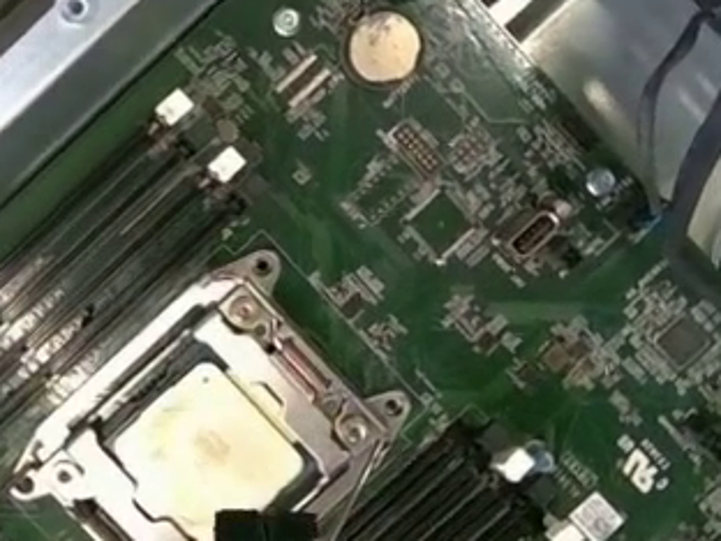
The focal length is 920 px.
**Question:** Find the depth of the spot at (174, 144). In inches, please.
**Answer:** approx. 10in

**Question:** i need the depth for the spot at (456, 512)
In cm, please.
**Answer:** approx. 28cm

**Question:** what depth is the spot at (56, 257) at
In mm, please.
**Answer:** approx. 250mm

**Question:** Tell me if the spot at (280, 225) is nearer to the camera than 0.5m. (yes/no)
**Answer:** yes

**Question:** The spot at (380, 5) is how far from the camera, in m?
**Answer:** approx. 0.26m

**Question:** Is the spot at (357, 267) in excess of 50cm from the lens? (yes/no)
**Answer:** no

